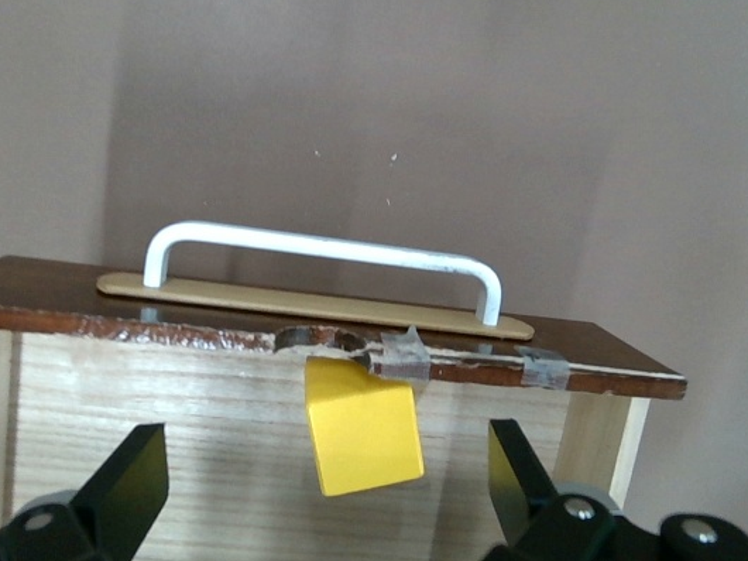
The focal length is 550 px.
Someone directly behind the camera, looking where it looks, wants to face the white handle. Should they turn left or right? Left
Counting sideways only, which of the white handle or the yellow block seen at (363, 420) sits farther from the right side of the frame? The white handle
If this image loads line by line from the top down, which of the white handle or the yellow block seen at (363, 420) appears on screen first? The white handle
